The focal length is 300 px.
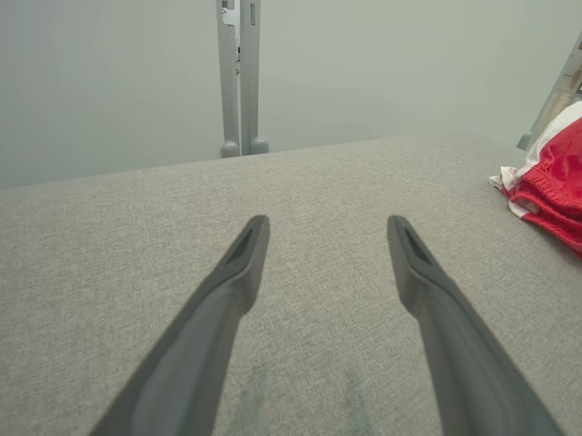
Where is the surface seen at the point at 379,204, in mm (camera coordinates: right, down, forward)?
(84, -13, 274)

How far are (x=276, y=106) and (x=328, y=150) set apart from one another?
31.9 cm

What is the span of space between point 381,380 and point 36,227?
256 millimetres

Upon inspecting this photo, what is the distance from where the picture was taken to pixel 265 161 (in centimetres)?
34.4

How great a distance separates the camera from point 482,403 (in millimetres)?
51

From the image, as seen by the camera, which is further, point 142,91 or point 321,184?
point 142,91

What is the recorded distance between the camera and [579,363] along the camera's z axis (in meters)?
0.164

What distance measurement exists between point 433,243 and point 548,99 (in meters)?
1.035

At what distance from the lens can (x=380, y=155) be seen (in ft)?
1.245

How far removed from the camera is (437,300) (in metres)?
0.071

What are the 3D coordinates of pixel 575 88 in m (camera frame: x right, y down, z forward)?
(3.152, -1.445, 2.842)

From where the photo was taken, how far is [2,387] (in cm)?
13.9

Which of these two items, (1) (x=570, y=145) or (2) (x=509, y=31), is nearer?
(1) (x=570, y=145)

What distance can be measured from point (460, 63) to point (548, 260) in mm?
695

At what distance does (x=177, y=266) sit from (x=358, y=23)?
0.634 metres

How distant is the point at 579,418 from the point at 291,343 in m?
0.163

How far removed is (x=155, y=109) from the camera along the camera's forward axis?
1.812ft

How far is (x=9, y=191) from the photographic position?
0.276 meters

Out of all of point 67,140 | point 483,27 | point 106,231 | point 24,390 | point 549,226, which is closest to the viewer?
point 24,390

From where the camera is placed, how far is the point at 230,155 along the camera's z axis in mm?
669

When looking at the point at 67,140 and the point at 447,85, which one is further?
the point at 447,85

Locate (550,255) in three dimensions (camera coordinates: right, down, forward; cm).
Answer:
(23.0, 3.4, 23.8)

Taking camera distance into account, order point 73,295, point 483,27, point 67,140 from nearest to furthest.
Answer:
point 73,295 → point 67,140 → point 483,27
